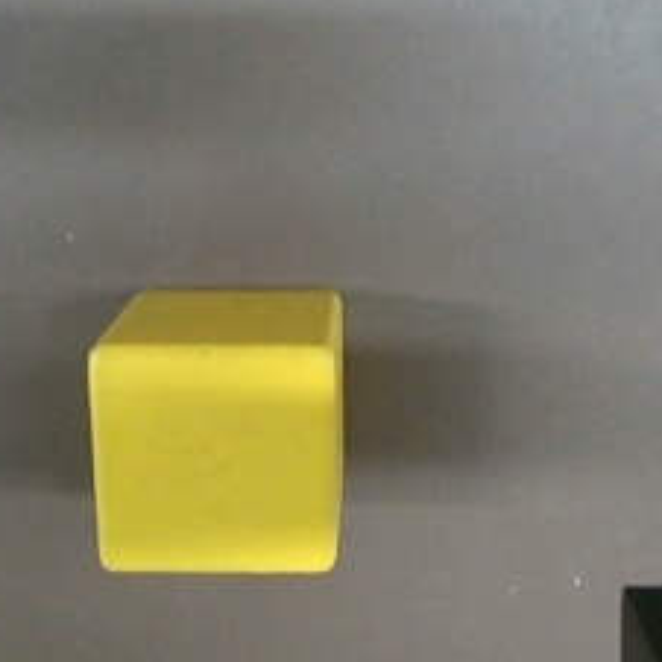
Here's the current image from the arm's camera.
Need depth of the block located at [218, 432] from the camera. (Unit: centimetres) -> Roughly 23.8 centimetres from the viewpoint.
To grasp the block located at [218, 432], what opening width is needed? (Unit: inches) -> Probably around 2.1 inches.
